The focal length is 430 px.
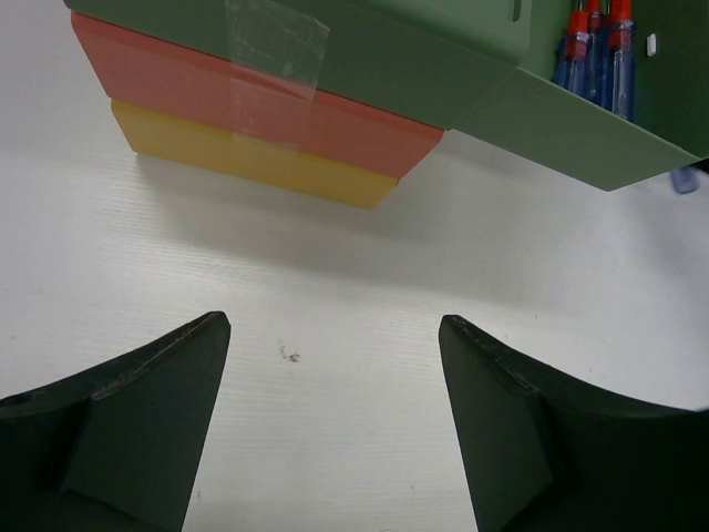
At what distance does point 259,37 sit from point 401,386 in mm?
272

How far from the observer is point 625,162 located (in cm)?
24.3

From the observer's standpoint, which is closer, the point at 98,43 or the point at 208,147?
the point at 98,43

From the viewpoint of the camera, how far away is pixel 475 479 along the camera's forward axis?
11.1 centimetres

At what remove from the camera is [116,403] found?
0.08m

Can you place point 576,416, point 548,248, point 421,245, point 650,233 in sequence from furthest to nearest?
point 650,233 → point 548,248 → point 421,245 → point 576,416

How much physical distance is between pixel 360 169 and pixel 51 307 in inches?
9.31

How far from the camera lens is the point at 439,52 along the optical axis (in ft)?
0.60

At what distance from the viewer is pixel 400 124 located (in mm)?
240

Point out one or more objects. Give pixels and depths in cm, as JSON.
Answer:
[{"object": "yellow drawer", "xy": [244, 161], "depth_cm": 31.4}, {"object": "orange-red drawer", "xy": [222, 89], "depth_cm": 22.8}]

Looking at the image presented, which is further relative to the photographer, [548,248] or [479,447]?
[548,248]

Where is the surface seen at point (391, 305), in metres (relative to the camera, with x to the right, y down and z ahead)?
(0.035, 0.027, 0.369)

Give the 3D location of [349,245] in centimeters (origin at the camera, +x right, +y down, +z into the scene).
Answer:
(0.0, -2.3, 36.8)

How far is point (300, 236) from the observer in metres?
0.36

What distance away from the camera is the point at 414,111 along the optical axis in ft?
0.74

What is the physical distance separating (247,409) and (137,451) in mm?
246

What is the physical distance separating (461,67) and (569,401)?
0.536ft

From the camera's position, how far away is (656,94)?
253 millimetres
